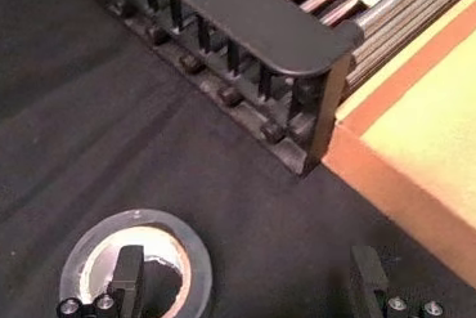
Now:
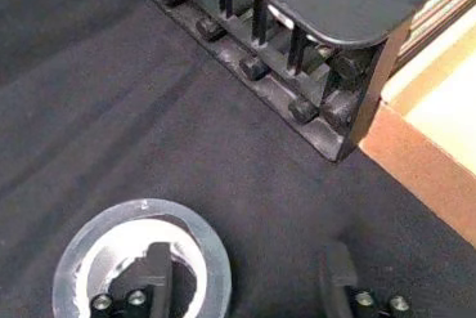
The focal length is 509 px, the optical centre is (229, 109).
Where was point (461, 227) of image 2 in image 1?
[409, 227]
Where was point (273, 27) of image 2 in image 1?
[246, 61]
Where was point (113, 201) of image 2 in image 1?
[110, 212]
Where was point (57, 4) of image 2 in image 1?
[56, 44]
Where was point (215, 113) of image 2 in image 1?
[197, 136]
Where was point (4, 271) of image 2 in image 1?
[15, 277]
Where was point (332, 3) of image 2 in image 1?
[286, 41]
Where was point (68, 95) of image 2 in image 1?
[68, 124]
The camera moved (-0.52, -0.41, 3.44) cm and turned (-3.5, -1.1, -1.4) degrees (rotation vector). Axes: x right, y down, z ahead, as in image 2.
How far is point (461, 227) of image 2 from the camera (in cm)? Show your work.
Match in image 1: (409, 227)
Lens distortion: small
Corrected for the turn = (409, 227) rotated by (3.5, 1.1, 1.4) degrees = (415, 200)
Parallax in x = 415 - 461 = -46 px
Pixels from centre = 415 - 229 = 186 px
Depth = (focal length * move right - pixels from centre * move ahead) / parallax = (509 * (-0.52) - 186 * 3.44) / (-46) = (-264.68 - 639.84) / (-46) = -904.52 / (-46) = 19.7 cm
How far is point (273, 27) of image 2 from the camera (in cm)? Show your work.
Match in image 1: (246, 61)
Lens distortion: small
Corrected for the turn = (246, 61) rotated by (3.5, 1.1, 1.4) degrees = (258, 30)
Parallax in x = 258 - 273 = -15 px
Pixels from centre = 258 - 229 = 29 px
Depth = (focal length * move right - pixels from centre * move ahead) / parallax = (509 * (-0.52) - 29 * 3.44) / (-15) = (-264.68 - 99.76) / (-15) = -364.44 / (-15) = 24.3 cm
